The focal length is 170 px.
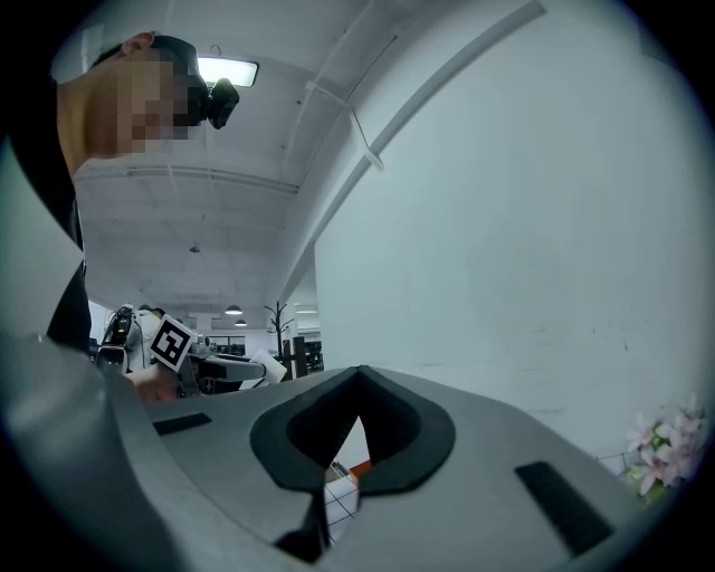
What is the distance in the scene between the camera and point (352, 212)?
3.446 ft

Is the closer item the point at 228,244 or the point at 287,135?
the point at 287,135

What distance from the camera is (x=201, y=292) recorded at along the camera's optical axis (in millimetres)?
5090

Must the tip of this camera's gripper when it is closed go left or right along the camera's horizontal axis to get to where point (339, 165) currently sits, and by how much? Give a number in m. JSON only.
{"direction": "left", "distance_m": 0.163}

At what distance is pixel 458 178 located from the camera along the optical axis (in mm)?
461

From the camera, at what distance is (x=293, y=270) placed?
2.26 metres

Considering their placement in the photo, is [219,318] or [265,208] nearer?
[265,208]

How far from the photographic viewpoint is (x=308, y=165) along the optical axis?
1986 millimetres

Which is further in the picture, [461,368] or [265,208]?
[265,208]

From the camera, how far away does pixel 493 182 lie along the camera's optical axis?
0.37 meters

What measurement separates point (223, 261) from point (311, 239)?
4162 mm

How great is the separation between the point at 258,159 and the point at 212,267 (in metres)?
4.06

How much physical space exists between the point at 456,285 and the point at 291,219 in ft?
9.30

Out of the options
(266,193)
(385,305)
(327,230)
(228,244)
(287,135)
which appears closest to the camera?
(385,305)

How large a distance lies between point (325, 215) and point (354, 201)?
0.37m

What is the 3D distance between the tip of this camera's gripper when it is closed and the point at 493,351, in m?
0.46

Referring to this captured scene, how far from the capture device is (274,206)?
2.80 m

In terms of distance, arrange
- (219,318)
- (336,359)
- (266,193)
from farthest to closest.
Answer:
(219,318)
(266,193)
(336,359)

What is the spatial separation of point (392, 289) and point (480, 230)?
404mm

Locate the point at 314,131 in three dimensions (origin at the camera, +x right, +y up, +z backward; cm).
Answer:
(-52.9, 181.0, -155.5)

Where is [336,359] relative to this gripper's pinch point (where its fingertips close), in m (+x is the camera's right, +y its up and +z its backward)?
(-0.150, -0.469, -1.011)

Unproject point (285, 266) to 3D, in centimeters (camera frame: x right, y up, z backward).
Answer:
(-126.2, 30.8, -274.2)

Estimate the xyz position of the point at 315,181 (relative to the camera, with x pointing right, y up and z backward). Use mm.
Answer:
(-495, 1167, -1712)

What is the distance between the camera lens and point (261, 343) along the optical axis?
5.39m

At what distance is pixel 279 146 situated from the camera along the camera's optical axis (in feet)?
5.62

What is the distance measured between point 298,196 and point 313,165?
60.5 centimetres

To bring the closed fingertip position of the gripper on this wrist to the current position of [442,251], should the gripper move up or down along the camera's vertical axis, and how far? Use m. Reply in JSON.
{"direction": "up", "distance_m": 0.160}
